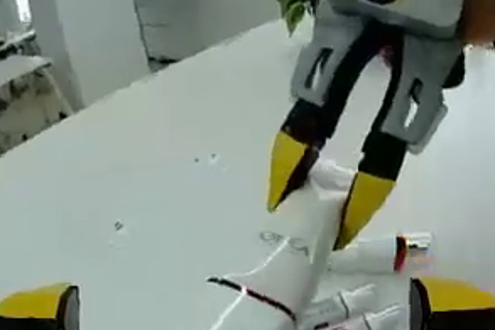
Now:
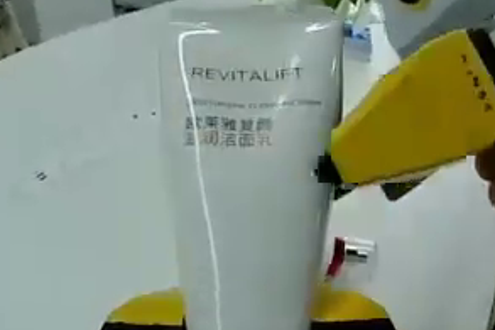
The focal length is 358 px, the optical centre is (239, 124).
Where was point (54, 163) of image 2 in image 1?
[126, 214]
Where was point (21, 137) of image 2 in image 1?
[91, 192]
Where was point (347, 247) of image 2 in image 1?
[408, 243]
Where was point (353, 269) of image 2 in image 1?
[416, 261]
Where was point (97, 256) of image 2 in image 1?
[183, 285]
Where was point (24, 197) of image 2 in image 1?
[104, 243]
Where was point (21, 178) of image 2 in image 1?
[96, 233]
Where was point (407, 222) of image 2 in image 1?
[458, 207]
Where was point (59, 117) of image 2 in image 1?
[125, 169]
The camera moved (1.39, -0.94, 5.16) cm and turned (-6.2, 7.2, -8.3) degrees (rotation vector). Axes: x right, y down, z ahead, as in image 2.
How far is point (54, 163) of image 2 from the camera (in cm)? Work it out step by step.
Match in image 1: (126, 214)
Lens distortion: too large to triangulate
Estimated depth ≈ 49.4 cm
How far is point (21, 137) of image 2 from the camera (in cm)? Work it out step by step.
Match in image 1: (91, 192)
Lens distortion: too large to triangulate
Estimated depth ≈ 54.3 cm
